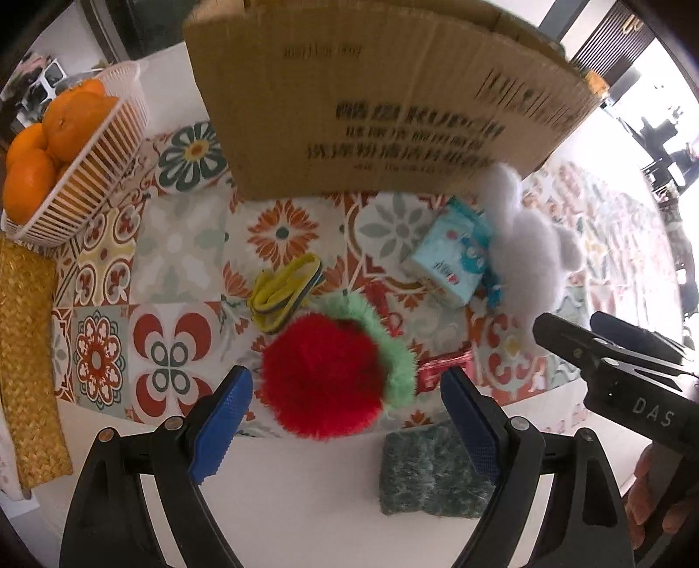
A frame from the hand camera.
To stop the yellow clip from being pushed sideways into the white plush, which side of the yellow clip should a stopper go on, left or right, as the camera sees it?
A) right
B) left
Answer:
A)
Coming at the white plush from the side opposite the yellow clip: is that the right or left in the camera image?
A) left
B) right
Answer:
B)
